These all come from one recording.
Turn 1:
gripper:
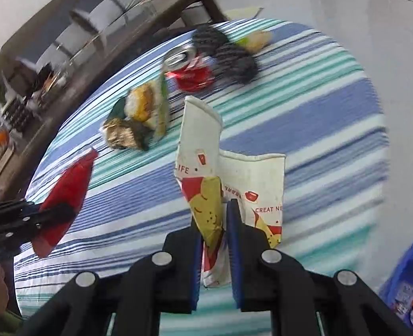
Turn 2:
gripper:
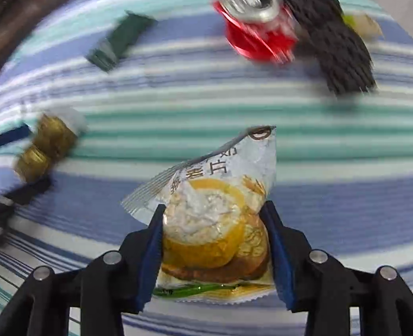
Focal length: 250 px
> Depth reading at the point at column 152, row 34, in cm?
24.5 centimetres.
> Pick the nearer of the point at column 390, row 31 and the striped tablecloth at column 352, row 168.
The striped tablecloth at column 352, row 168.
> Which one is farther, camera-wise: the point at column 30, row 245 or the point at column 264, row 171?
The point at column 30, row 245.
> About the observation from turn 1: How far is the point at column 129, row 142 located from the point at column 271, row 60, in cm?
22.8 centimetres.
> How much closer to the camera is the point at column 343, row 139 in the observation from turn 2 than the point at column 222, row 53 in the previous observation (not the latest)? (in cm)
12.1 centimetres.
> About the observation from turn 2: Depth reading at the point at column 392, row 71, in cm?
17.6 centimetres.
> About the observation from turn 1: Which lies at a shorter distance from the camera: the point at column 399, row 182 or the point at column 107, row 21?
The point at column 399, row 182.
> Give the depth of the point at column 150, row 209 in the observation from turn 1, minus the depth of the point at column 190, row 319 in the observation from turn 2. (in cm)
11.5 centimetres.
